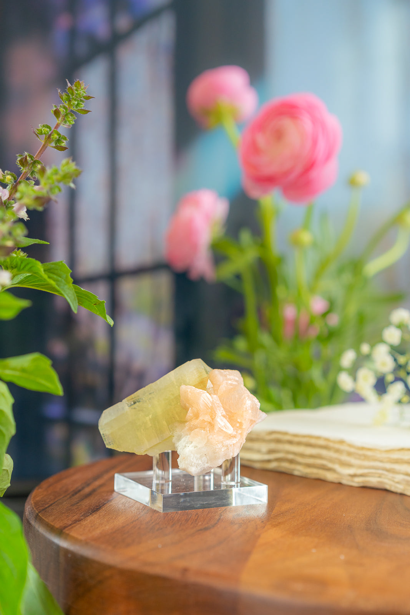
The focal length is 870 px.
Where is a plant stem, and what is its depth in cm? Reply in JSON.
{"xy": [270, 258], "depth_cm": 56.3}
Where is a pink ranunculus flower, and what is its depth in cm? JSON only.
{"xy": [291, 149], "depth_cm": 50.7}
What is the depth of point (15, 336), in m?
0.596
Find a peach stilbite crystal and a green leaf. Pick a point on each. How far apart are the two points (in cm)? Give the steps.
Peach stilbite crystal: at (214, 421), depth ≈ 29.2 cm
Green leaf: at (42, 276), depth ≈ 26.9 cm
Difference across the image ≈ 7.2 cm
Depth difference = 29.2 − 26.9 = 2.3 cm
Straight-line distance = √(difference across the image² + depth difference²) = √(7.2² + 2.3²) = 7.6 cm
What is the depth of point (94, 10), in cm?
62.9
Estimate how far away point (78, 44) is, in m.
0.624
